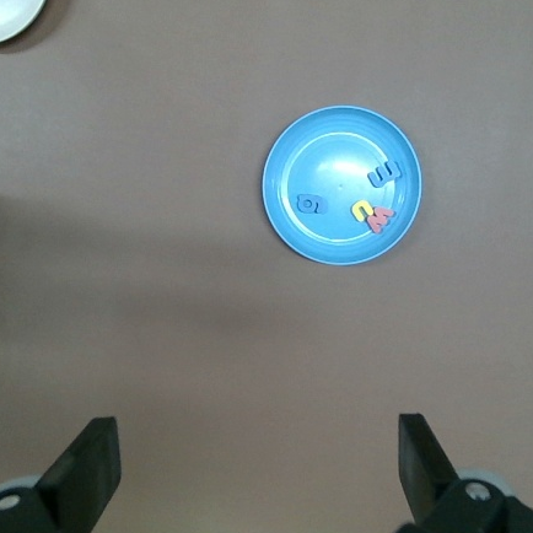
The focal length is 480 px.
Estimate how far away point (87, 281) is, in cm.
64.3
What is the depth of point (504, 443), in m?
0.648
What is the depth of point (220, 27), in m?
0.597
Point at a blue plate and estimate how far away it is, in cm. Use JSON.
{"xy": [289, 216], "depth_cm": 61.2}
